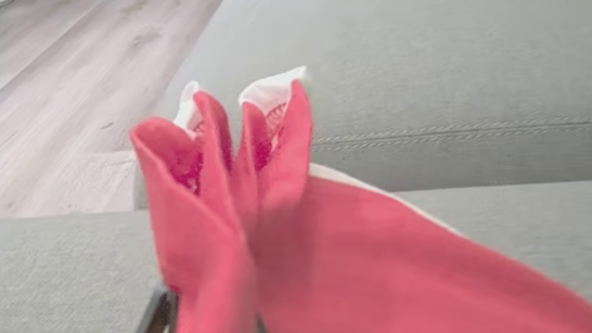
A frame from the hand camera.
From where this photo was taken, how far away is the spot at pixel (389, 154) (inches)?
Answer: Roughly 18.0 inches from the viewpoint.
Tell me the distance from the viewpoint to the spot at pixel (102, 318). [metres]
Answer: Maybe 0.246 metres.
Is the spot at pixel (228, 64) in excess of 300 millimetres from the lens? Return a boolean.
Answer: True
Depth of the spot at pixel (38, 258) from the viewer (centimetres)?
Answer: Roughly 30.7 centimetres from the viewpoint.
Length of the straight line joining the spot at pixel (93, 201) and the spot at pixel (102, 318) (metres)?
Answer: I get 0.877 metres.
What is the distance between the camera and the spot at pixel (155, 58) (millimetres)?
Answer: I'd say 1734 millimetres.
